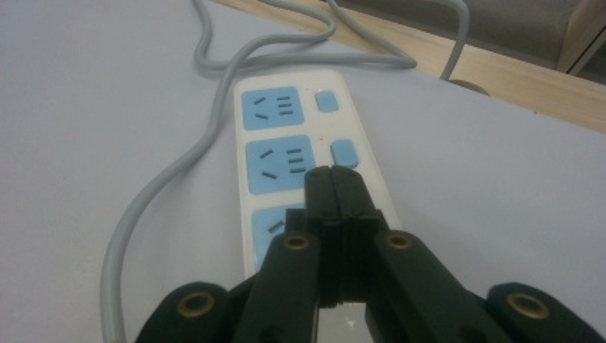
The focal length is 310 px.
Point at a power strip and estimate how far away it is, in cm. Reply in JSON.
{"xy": [299, 132], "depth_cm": 17.1}
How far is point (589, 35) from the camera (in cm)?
122.2
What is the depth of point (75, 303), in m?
0.149
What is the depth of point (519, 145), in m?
0.205
